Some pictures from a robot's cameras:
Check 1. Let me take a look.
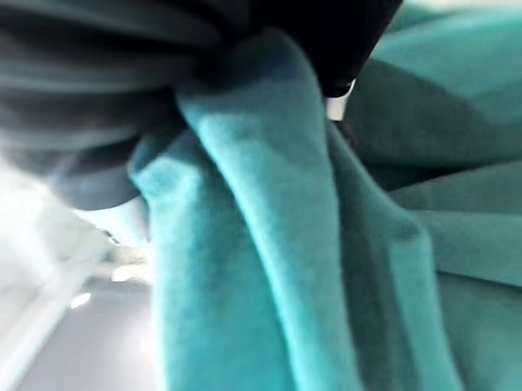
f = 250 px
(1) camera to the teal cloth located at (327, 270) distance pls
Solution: roughly 6.2 cm
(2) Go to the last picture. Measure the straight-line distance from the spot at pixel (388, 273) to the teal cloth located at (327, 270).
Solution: roughly 2.9 cm
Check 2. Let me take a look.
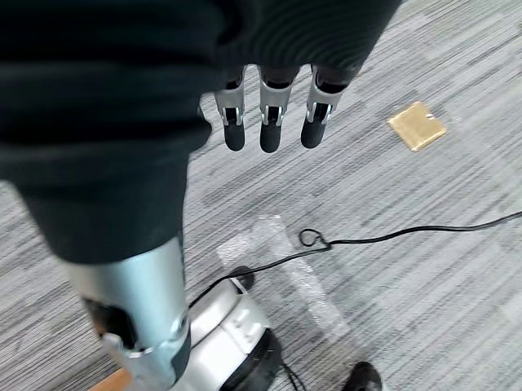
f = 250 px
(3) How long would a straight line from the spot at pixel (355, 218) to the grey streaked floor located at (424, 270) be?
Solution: roughly 21.9 cm
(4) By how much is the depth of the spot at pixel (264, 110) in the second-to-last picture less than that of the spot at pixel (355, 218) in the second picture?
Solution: 62.1 cm
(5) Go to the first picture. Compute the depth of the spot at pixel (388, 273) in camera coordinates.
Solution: roughly 7.8 cm
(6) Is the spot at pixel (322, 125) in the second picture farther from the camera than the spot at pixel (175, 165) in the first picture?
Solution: yes
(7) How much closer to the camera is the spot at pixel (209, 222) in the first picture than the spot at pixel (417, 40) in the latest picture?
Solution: 75.1 cm
